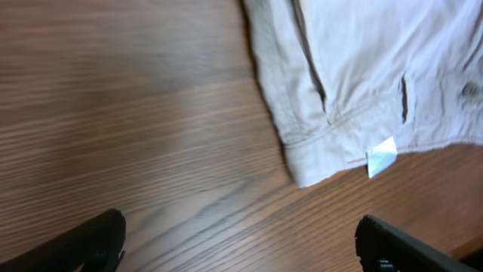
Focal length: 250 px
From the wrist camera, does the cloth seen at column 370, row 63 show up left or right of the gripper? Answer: The cloth seen at column 370, row 63 is positioned to the gripper's right.
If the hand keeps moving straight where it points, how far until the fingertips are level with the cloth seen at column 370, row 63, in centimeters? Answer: For the fingertips to be even with the cloth seen at column 370, row 63, the arm must advance 16.1 cm.
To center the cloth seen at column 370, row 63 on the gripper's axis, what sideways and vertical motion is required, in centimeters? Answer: To line the gripper up with the cloth seen at column 370, row 63 in its own frame, it should move 11.8 cm to the right and 3.4 cm up.
